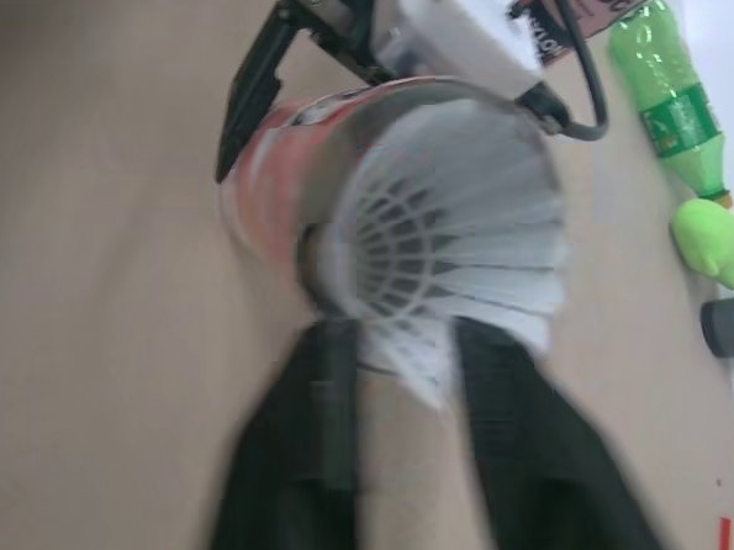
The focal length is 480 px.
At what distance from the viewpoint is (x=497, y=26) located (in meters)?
0.146

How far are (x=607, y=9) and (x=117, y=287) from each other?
0.932ft

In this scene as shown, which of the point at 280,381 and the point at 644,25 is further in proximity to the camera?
the point at 644,25

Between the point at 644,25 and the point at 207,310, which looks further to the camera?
the point at 644,25

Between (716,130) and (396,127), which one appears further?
(716,130)

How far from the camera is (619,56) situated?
21.33 inches

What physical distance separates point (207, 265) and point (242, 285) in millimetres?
18

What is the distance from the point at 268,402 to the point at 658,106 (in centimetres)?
61.2

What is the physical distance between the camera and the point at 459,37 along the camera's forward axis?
0.143 metres

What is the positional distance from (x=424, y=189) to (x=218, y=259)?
0.377 ft

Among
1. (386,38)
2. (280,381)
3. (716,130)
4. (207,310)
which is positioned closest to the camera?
(280,381)

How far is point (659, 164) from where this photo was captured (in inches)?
22.14

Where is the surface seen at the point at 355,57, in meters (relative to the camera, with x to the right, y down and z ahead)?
(-0.004, -0.081, 0.180)

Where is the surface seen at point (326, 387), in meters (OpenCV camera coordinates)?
(-0.006, 0.017, 0.072)

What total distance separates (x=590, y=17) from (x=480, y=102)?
21.0cm

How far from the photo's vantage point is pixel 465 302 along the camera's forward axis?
0.437 ft

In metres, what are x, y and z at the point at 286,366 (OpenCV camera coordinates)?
(-0.014, 0.016, 0.080)

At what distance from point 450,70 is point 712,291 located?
22.84 inches

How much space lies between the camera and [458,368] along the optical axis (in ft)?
0.270

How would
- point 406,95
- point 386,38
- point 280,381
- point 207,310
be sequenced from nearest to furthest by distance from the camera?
point 280,381 < point 406,95 < point 386,38 < point 207,310

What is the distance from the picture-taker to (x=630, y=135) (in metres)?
0.533

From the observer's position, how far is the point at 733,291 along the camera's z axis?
55.8 centimetres

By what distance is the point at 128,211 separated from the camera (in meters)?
0.192
